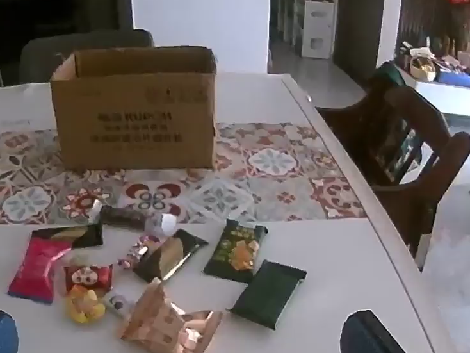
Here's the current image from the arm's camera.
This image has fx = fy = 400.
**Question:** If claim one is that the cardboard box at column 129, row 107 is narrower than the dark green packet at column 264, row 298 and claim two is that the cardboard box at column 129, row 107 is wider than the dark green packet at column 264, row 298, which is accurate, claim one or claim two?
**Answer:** claim two

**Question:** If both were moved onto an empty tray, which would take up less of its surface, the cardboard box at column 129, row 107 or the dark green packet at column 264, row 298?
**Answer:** the dark green packet

